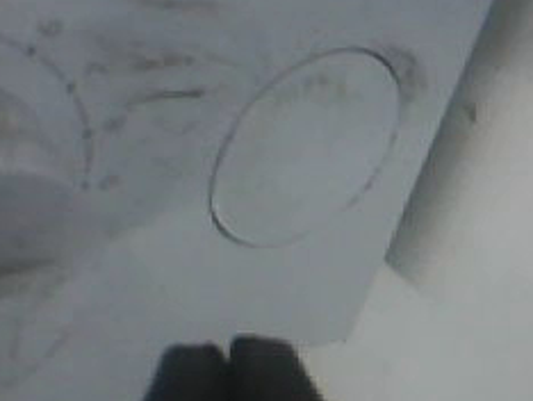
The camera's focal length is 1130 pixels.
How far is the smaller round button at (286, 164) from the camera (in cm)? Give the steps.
Actual size ≈ 3.4 cm
Endpoints: (218, 222), (393, 76)
Apparent size = √((393 - 218)² + (222 - 76)²) = 228 px
Depth = focal length × actual size / apparent size = 1130 × 3.4 / 228 = 16.9 cm
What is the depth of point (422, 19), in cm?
16.7
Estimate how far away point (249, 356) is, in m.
0.11
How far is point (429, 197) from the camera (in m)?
0.21
